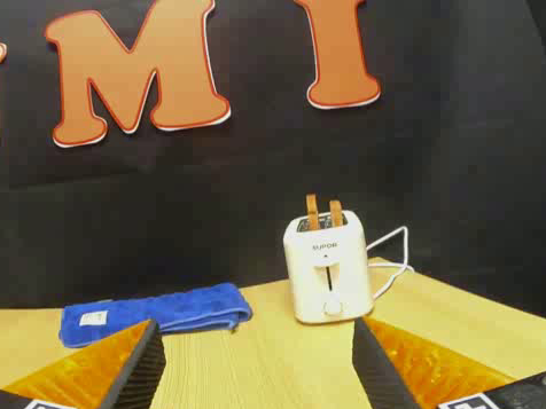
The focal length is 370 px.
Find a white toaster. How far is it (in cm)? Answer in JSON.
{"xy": [326, 268], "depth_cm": 53.3}
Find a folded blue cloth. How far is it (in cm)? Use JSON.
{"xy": [156, 312], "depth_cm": 61.6}
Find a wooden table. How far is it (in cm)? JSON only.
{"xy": [258, 384], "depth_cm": 36.7}
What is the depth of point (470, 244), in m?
0.782
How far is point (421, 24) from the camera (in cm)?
80.3
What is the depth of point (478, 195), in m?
0.768
